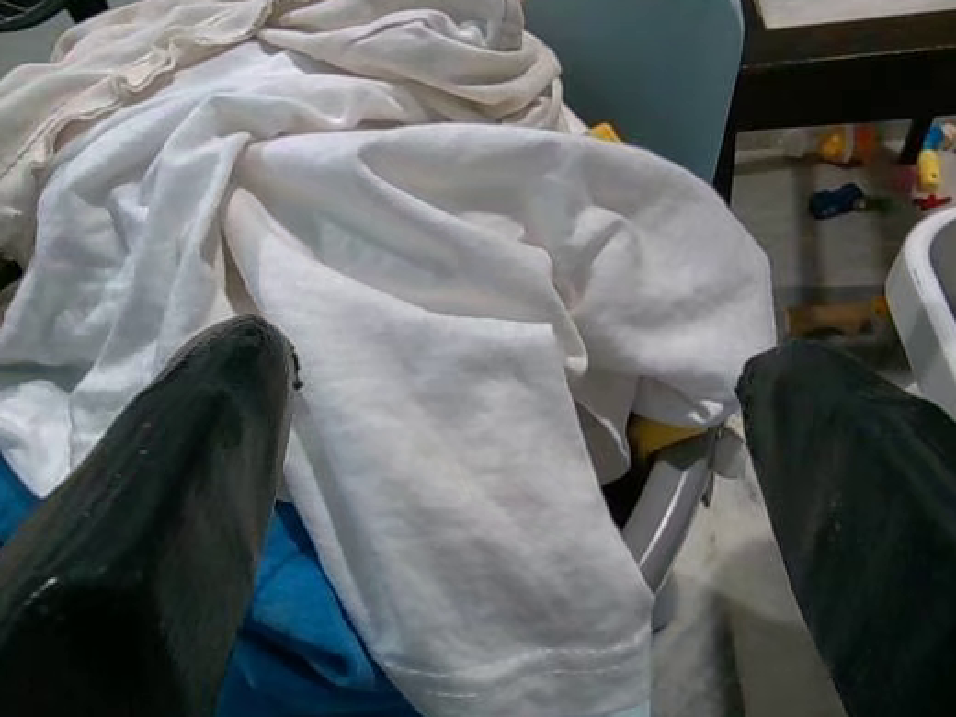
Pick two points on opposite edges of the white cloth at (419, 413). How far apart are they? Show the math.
Physical size: about 20.1 cm
Edges: (153, 73), (643, 699)
Apparent size = sqrt((643 - 153)^2 + (699 - 73)^2) = 795 px
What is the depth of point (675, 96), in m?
0.361
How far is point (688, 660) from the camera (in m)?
0.786
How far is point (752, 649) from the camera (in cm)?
78.0
